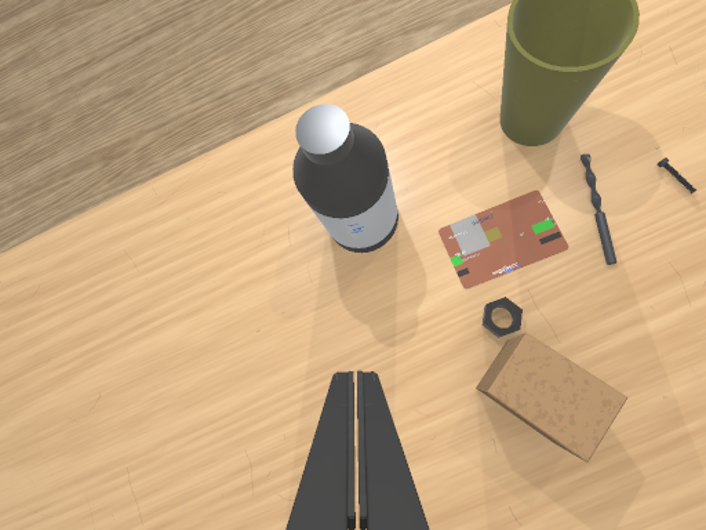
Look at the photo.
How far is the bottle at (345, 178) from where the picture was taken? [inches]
approx. 10.0 inches
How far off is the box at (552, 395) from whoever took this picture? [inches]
approx. 9.9 inches
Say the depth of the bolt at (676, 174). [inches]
approx. 13.0 inches
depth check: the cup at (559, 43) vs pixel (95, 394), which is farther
pixel (95, 394)
